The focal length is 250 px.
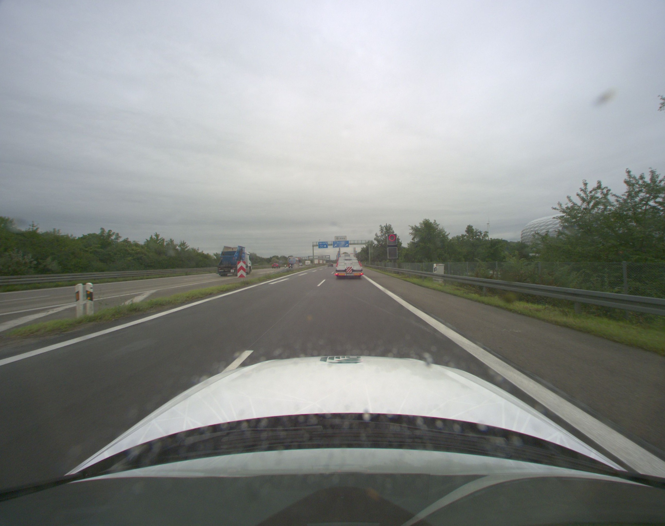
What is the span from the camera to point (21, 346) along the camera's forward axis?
4.86 metres

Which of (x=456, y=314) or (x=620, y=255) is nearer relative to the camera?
(x=456, y=314)

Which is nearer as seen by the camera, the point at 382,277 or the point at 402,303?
the point at 402,303

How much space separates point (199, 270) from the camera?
42.4 metres

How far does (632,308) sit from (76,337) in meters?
11.5

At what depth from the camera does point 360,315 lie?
23.5ft

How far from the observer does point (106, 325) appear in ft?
21.1

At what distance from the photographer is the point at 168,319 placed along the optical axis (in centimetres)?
710

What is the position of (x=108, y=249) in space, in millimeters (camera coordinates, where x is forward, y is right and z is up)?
(29199, -26793, 1364)

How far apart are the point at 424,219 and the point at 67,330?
48.3 m

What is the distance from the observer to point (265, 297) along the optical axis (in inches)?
437

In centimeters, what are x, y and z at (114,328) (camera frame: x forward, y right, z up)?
(612, -549, -161)

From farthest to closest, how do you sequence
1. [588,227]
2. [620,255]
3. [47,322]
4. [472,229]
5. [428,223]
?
[472,229], [428,223], [588,227], [620,255], [47,322]

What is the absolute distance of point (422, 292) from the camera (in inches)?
492

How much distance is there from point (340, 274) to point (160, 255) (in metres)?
29.3

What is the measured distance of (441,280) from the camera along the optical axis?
17021mm

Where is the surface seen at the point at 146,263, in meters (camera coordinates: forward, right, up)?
(30.24, -23.21, -0.26)

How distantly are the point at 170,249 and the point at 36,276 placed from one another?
2340 centimetres

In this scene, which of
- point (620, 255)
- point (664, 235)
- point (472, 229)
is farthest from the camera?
point (472, 229)

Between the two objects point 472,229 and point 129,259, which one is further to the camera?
point 472,229

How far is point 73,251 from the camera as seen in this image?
923 inches

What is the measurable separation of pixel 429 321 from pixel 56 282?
1005 inches

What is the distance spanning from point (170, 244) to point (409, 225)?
42.4 m
